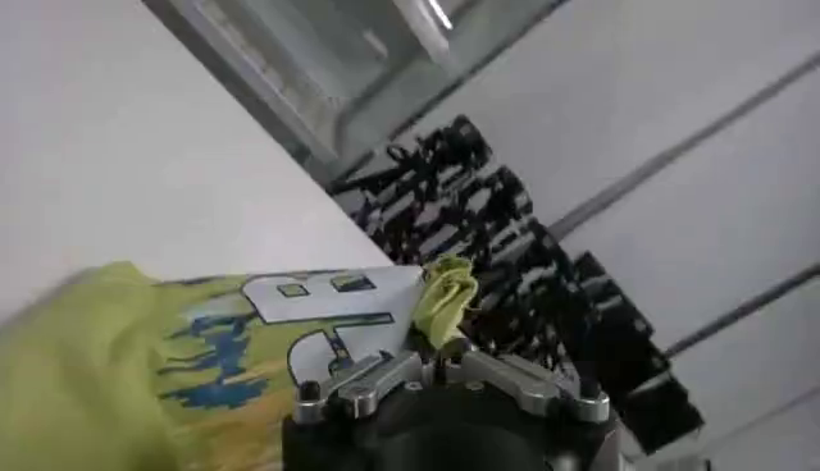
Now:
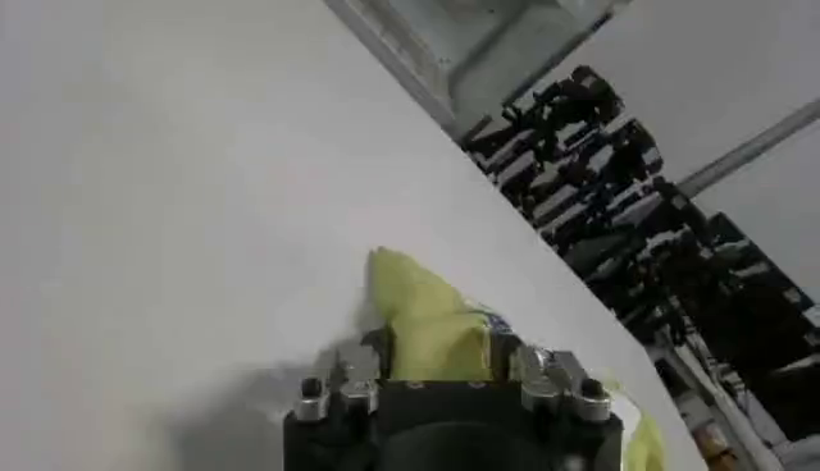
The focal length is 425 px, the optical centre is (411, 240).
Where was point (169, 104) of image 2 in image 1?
out of view
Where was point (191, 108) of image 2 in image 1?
out of view
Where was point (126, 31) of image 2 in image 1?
out of view
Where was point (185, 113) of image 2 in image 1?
out of view
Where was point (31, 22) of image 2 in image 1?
out of view
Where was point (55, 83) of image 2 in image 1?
out of view
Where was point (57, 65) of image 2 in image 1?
out of view
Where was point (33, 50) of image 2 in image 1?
out of view
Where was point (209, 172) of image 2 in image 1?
out of view
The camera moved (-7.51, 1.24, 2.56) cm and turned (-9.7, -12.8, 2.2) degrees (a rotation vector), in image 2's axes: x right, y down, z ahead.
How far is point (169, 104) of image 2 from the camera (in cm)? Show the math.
In image 1: out of view, so can't triangulate
Depth ≈ 19.2 cm
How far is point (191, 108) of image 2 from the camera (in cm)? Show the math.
In image 1: out of view, so can't triangulate
Depth ≈ 20.0 cm
